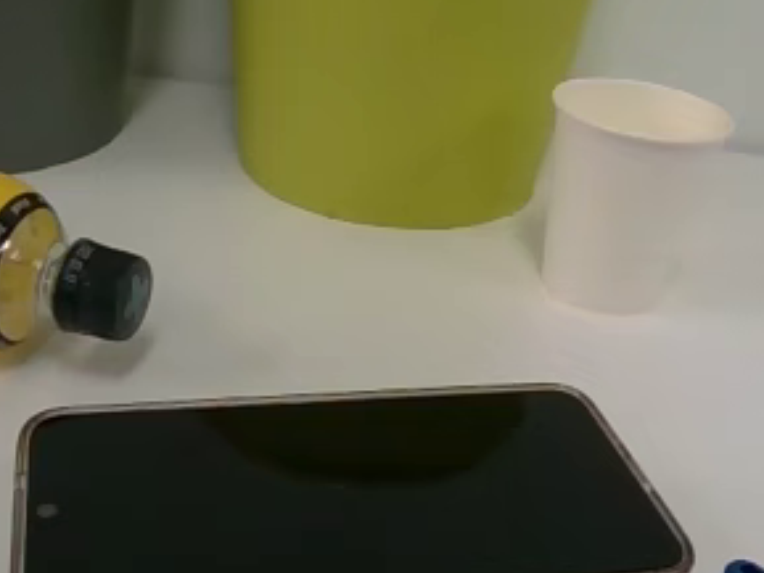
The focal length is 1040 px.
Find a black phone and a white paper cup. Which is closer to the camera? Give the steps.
Black phone: pixel (107, 532), depth ≈ 24.3 cm
White paper cup: pixel (627, 180), depth ≈ 39.5 cm
Comparison: 24.3 < 39.5
Closer: black phone
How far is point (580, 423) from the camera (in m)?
0.30
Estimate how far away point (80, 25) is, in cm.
48.7
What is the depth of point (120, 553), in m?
0.24
